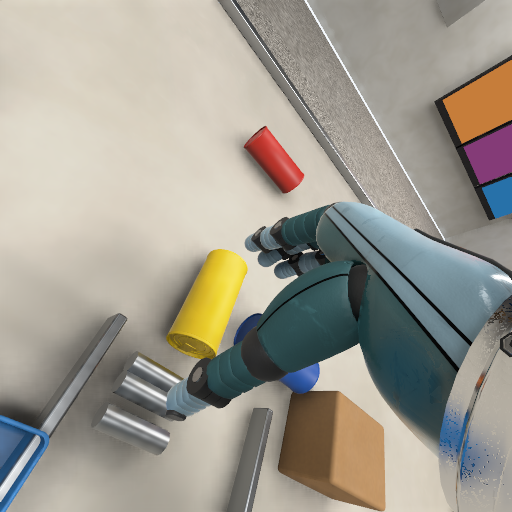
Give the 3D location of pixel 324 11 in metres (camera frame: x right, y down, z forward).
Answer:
(1.195, -4.266, 5.007)

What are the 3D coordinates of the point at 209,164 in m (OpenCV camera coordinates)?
(-0.081, -0.160, 0.501)

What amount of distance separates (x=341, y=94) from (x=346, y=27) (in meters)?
1.52

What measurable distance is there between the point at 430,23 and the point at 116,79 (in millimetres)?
6433

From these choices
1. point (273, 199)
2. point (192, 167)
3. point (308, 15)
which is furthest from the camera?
point (308, 15)

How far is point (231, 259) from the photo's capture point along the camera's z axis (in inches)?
15.10

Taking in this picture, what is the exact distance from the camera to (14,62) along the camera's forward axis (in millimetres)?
319

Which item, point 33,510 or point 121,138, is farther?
point 121,138

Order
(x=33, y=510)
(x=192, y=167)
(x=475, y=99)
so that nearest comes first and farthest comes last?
(x=33, y=510) → (x=192, y=167) → (x=475, y=99)

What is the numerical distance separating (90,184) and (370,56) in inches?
256.96

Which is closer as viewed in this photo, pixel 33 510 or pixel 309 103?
pixel 33 510

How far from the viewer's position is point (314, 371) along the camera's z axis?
0.43 meters

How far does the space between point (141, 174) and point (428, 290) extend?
1.319 ft

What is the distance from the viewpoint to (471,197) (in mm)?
6629

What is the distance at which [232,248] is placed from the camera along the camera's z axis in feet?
1.56

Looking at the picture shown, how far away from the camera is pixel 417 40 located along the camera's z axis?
4.95 metres

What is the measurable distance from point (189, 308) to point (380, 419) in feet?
1.84

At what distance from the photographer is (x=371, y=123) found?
5.59 meters

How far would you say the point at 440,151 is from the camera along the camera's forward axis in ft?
20.04

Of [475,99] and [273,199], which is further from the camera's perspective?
[475,99]

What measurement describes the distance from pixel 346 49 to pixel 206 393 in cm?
669.5

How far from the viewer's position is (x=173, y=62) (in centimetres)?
51.9

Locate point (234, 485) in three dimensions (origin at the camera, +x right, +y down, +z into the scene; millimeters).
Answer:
(-25, 270, 337)
